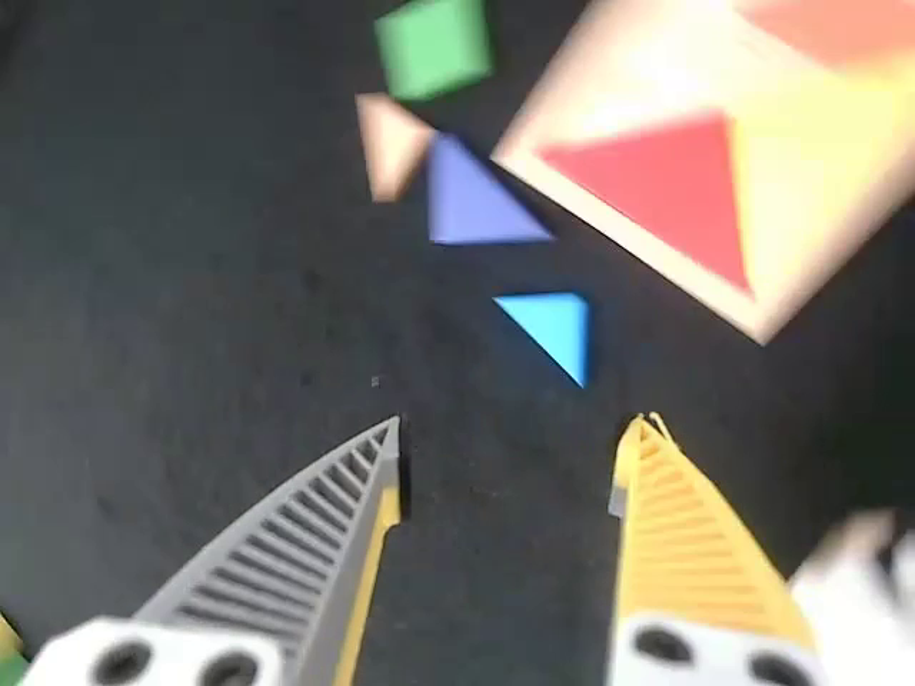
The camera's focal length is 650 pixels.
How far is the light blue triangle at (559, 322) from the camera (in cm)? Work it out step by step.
Actual size ≈ 2.7 cm
Edges: (538, 343), (584, 298)
Size in pixels = sqrt((584 - 538)^2 + (343 - 298)^2) = 64 px
Distance = focal length * actual size / size in pixels = 650 * 2.7 / 64 = 27.4 cm
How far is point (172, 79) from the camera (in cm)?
34.1
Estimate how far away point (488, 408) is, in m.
0.28
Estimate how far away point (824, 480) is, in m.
0.23
